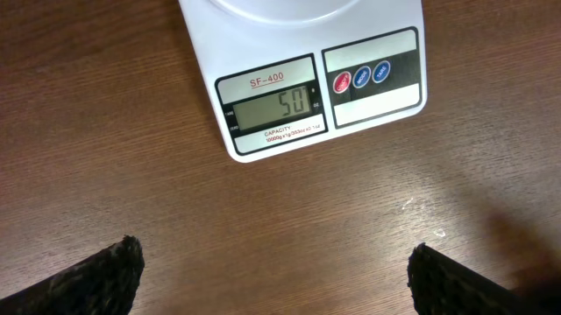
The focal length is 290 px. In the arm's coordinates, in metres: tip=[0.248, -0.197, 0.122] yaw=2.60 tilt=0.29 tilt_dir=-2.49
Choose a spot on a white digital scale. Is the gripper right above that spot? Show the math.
White digital scale: at (312, 64)
Spot straight below the gripper: (261, 170)
Gap right in the image ~ 0.033 m
Gap up in the image ~ 0.078 m
Image right, in the arm's axes = (cos(yaw), sin(yaw)) = (cos(2.60), sin(2.60)) = (-0.857, 0.516)
Image up, in the arm's axes = (-sin(yaw), cos(yaw)) = (-0.516, -0.857)
Move = gap right * image right + gap up * image up = 0.033 * (-0.857, 0.516) + 0.078 * (-0.516, -0.857) = (-0.069, -0.050) m
Goal = tip + move = (0.248, -0.197) + (-0.069, -0.050) = (0.179, -0.247) m
Length of the move = sqrt((-0.069)**2 + (-0.050)**2) = 0.085 m
Lined up (within 0.02 m)? 0.085 >= 0.02, so no
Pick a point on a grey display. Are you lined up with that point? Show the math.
Grey display: at (285, 104)
Spot straight below the gripper: (261, 170)
Gap right in the image ~ 0.016 m
Gap up in the image ~ 0.051 m
Image right, in the arm's axes = (cos(yaw), sin(yaw)) = (cos(2.60), sin(2.60)) = (-0.857, 0.516)
Image up, in the arm's axes = (-sin(yaw), cos(yaw)) = (-0.516, -0.857)
Move = gap right * image right + gap up * image up = 0.016 * (-0.857, 0.516) + 0.051 * (-0.516, -0.857) = (-0.040, -0.035) m
Goal = tip + move = (0.248, -0.197) + (-0.040, -0.035) = (0.208, -0.232) m
Length of the move = sqrt((-0.040)**2 + (-0.035)**2) = 0.053 m
Lined up (within 0.02 m)? 0.053 >= 0.02, so no
